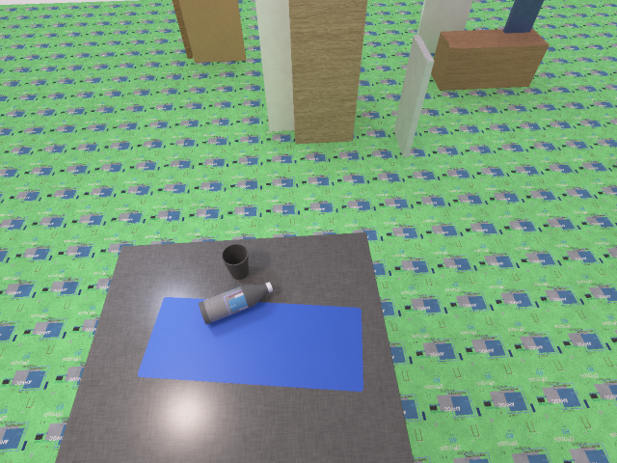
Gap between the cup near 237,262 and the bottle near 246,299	4.4 cm
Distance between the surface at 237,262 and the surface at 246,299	16.6 cm
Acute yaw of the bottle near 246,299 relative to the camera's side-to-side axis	25°
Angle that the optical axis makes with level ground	52°
